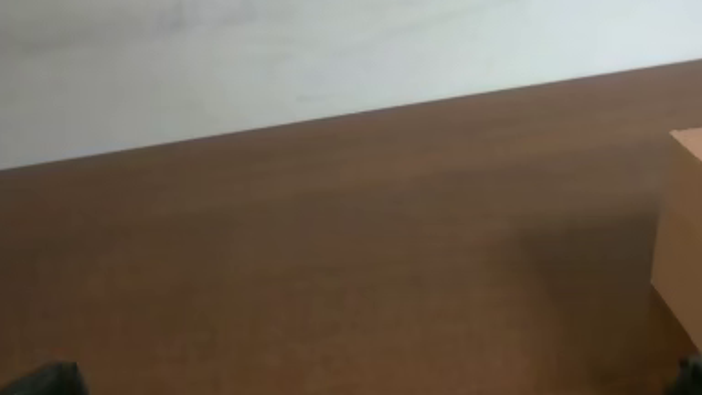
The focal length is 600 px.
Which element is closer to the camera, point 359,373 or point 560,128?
point 359,373

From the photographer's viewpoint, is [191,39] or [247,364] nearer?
[247,364]

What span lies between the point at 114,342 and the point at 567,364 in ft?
0.892

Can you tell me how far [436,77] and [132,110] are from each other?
31.4 cm

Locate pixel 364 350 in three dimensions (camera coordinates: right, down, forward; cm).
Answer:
(0.8, 8.6, 33.9)

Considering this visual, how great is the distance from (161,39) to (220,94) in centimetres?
7.6

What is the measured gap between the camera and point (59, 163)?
64.3 cm

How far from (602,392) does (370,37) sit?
0.408 meters

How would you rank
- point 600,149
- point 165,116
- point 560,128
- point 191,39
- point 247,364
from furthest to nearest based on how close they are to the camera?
1. point 165,116
2. point 191,39
3. point 560,128
4. point 600,149
5. point 247,364

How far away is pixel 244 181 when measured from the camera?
538mm

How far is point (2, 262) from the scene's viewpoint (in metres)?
0.490

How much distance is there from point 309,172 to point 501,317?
24.4 cm

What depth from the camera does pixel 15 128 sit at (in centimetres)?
62.7

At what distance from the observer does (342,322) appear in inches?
14.24

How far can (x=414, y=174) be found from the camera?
0.497 m

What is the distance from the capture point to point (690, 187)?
276 mm

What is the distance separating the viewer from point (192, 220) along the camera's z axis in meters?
0.496

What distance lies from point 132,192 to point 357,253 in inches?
9.88

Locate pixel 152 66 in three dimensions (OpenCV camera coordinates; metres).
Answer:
(-0.196, -0.130, 0.597)

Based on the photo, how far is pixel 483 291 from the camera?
0.362 metres

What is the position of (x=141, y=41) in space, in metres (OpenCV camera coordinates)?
(-0.202, -0.152, 0.582)

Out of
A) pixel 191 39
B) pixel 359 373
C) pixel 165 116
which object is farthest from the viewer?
pixel 165 116

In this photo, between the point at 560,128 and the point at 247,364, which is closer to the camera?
the point at 247,364
